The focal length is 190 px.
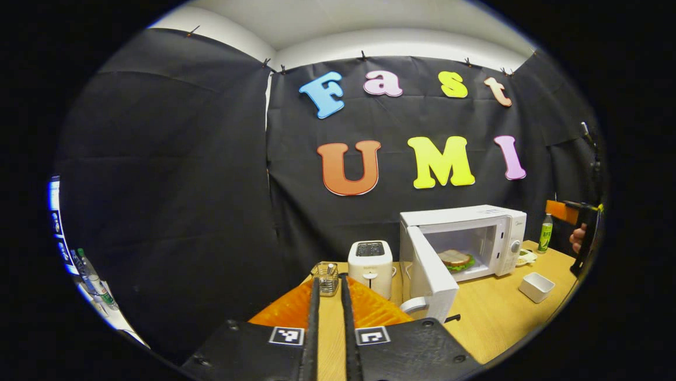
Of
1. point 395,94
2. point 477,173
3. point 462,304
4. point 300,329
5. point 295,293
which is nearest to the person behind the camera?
point 300,329

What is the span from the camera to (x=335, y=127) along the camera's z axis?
90.5 centimetres

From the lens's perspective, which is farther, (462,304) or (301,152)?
(301,152)

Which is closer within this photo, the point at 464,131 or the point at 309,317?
the point at 309,317

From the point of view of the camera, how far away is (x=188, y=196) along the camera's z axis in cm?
52.1

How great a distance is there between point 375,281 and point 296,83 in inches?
46.44

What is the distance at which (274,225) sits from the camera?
88.7 centimetres

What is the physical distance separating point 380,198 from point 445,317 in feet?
2.368

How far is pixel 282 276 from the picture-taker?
34.54 inches

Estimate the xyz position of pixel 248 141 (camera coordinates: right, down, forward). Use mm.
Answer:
(-421, -268, 791)

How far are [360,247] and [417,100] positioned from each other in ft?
2.924

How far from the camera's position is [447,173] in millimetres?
797

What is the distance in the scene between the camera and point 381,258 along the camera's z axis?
0.438 m

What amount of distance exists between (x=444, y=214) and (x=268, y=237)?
0.778 m

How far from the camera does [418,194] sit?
2.687ft

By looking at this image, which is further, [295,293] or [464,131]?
[464,131]

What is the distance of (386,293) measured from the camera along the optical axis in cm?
41.4

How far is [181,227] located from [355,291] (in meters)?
0.677

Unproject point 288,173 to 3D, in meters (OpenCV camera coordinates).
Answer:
(-0.246, -0.099, 0.907)

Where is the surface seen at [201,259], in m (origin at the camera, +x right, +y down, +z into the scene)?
(-0.517, 0.290, 0.518)

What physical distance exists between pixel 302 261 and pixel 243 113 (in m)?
0.902

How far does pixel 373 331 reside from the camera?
0.062 meters

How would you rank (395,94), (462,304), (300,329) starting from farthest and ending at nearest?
(395,94), (462,304), (300,329)
